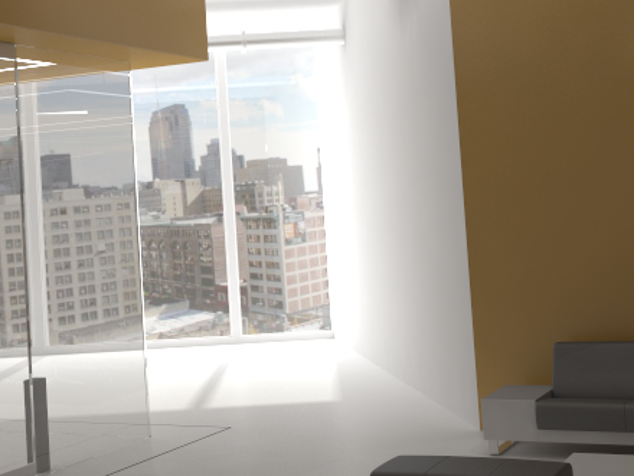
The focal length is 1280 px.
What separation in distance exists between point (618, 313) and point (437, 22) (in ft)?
9.58

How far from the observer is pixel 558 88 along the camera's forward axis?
10584 mm

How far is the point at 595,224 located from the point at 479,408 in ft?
5.92

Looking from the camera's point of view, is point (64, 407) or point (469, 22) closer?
point (64, 407)

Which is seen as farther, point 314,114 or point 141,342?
point 314,114

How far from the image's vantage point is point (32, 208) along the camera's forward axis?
9.66 m

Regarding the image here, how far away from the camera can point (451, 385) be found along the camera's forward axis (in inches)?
466

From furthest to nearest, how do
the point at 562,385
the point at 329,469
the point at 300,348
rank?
the point at 300,348 > the point at 562,385 > the point at 329,469

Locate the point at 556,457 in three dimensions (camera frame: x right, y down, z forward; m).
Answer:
(1.71, 1.58, 9.73)

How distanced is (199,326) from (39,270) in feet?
29.6

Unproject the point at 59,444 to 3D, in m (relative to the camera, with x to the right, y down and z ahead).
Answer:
(-1.99, 1.60, 9.90)

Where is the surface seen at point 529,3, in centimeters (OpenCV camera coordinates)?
(173, -192, 1063)

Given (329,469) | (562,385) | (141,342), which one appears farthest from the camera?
(141,342)

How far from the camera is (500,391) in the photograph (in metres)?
10.2

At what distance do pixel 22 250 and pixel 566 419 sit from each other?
4161 mm

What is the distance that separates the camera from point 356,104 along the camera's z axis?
15.7 meters

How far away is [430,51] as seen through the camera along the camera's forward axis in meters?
11.7

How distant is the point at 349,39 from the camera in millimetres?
15900

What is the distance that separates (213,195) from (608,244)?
29.7 feet

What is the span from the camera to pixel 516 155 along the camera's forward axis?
1073cm

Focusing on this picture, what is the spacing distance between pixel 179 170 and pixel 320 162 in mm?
2080

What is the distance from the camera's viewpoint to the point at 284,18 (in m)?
17.3

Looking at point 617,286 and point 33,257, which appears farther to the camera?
point 617,286
